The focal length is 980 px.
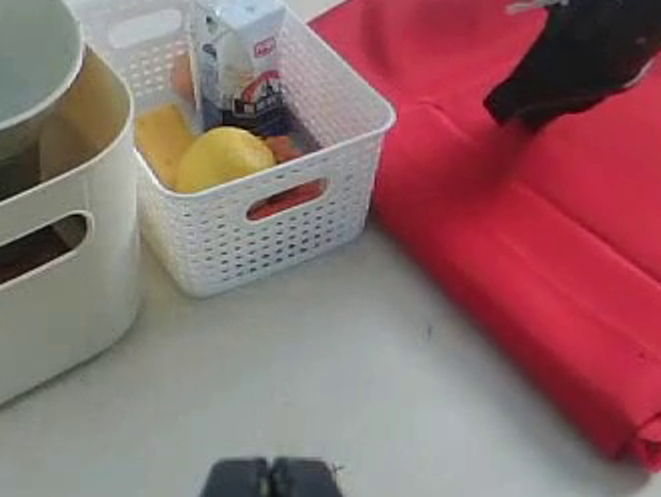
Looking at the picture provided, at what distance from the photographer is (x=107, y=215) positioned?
1.551 feet

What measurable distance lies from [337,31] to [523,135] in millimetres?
174

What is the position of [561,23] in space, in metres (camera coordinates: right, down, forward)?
(0.140, -0.137, 0.615)

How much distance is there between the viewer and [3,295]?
45.6 centimetres

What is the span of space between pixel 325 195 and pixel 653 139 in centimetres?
24.8

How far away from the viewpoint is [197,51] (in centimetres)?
64.5

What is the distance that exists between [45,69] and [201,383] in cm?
18.6

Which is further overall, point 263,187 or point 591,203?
point 591,203

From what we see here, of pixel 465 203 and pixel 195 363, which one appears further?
pixel 465 203

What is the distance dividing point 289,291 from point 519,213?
0.511 feet

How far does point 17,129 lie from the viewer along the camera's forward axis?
0.472 meters

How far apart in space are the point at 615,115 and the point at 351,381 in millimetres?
296

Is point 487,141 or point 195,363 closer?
point 195,363

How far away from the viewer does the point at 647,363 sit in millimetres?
537

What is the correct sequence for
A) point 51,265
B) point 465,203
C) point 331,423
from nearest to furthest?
point 51,265 → point 331,423 → point 465,203

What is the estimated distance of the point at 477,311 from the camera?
1.865 ft

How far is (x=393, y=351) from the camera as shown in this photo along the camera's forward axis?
1.811 feet

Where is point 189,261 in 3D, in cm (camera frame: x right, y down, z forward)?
(-8.0, 0.7, 55.6)

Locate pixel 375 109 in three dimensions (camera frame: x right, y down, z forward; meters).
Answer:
(0.026, -0.080, 0.574)

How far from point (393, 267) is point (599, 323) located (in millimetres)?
122

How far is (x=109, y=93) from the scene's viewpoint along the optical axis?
0.498 metres

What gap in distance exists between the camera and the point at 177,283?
1.917 feet

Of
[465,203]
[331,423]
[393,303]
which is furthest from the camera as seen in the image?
[465,203]
